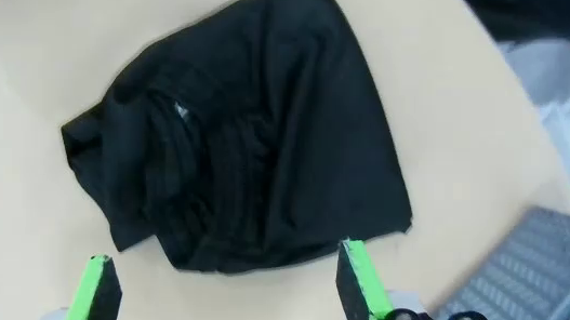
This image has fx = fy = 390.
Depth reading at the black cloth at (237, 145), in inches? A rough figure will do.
About 11 inches.
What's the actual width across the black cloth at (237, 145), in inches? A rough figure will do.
10 inches
